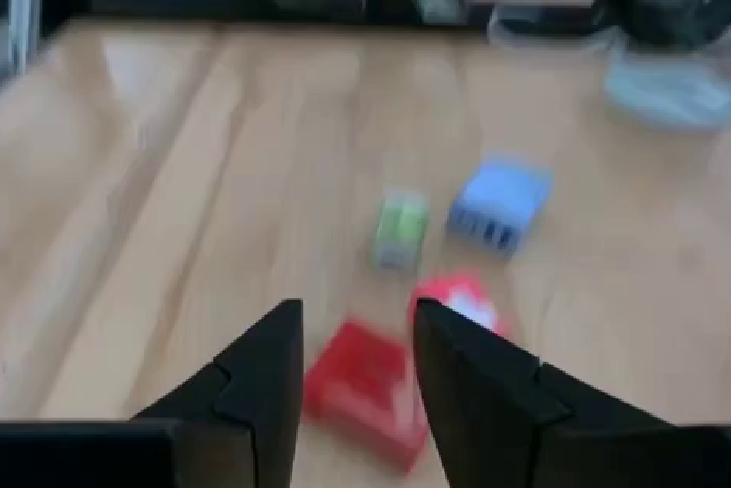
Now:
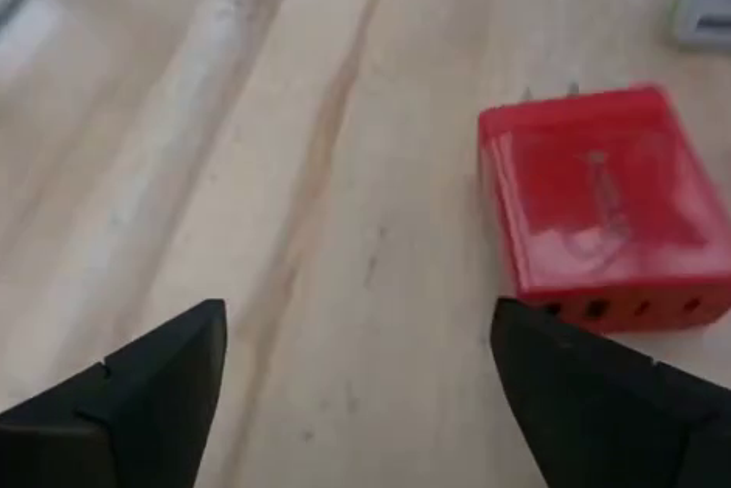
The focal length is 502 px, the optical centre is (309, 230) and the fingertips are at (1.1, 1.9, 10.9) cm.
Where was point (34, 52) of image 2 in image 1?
out of view
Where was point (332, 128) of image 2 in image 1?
[176, 304]
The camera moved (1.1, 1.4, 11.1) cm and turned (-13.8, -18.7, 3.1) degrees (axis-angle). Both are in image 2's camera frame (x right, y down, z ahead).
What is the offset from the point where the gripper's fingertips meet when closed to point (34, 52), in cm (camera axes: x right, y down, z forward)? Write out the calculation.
In image 1: out of view, so can't triangulate
Depth ~ 28.2 cm
Right of the camera ~ -15.6 cm
Down from the camera ~ -10.1 cm
From the fingertips = (right, down, depth) - fingertips = (-15.6, -10.1, 28.2) - (1.1, 1.9, 10.9) = (-16.7, -12.0, 17.3) cm
Is that point where the fingertips would close? no
